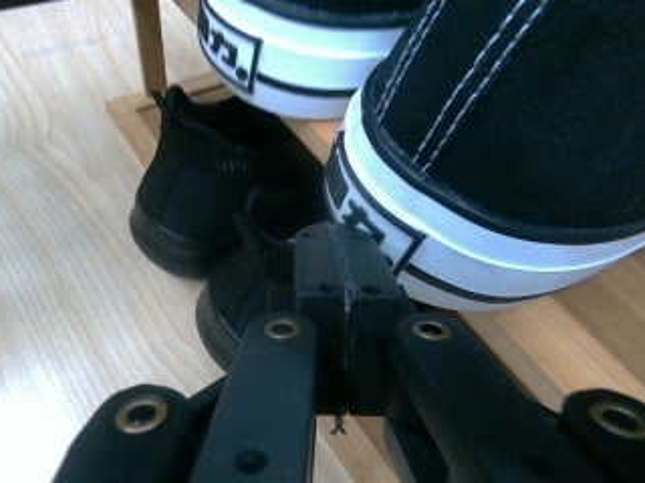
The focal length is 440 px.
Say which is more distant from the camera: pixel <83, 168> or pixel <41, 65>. pixel <41, 65>
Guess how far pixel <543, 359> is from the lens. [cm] 11.2
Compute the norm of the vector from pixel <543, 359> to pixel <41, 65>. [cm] 47.0
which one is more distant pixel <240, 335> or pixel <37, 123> pixel <37, 123>
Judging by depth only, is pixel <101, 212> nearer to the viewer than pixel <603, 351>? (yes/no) no
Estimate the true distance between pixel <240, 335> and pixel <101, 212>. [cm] 17.0
